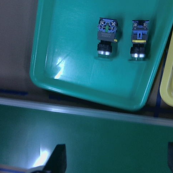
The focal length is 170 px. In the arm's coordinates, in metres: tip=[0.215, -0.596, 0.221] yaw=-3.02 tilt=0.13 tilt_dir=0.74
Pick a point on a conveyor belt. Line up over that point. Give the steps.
Conveyor belt: pixel (41, 156)
Where the gripper would land: (119, 94)
Offset right in the picture ≈ -0.162 m
Offset up in the picture ≈ -0.121 m
Picture right, in the arm's axes = (cos(yaw), sin(yaw)) = (cos(-3.02), sin(-3.02)) = (-0.993, -0.121)
Picture up, in the arm's axes = (-sin(yaw), cos(yaw)) = (0.121, -0.993)
Move = offset right × picture right + offset up × picture up = -0.162 × (-0.993, -0.121) + (-0.121) × (0.121, -0.993) = (0.146, 0.140) m
Target = tip + move = (0.215, -0.596) + (0.146, 0.140) = (0.361, -0.456) m
Length of the move = √(0.146² + 0.140²) = 0.202 m
Lined up before the move (within 0.02 m)? 0.202 ≥ 0.02, so no
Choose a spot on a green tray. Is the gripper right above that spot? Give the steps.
Green tray: pixel (61, 69)
Where the gripper would land: (119, 94)
Offset right in the picture ≈ -0.127 m
Offset up in the picture ≈ 0.059 m
Picture right, in the arm's axes = (cos(yaw), sin(yaw)) = (cos(-3.02), sin(-3.02)) = (-0.993, -0.121)
Picture up, in the arm's axes = (-sin(yaw), cos(yaw)) = (0.121, -0.993)
Move = offset right × picture right + offset up × picture up = -0.127 × (-0.993, -0.121) + 0.059 × (0.121, -0.993) = (0.133, -0.043) m
Target = tip + move = (0.215, -0.596) + (0.133, -0.043) = (0.348, -0.639) m
Length of the move = √(0.133² + (-0.043)²) = 0.140 m
Lined up (within 0.02 m)? 0.140 ≥ 0.02, so no
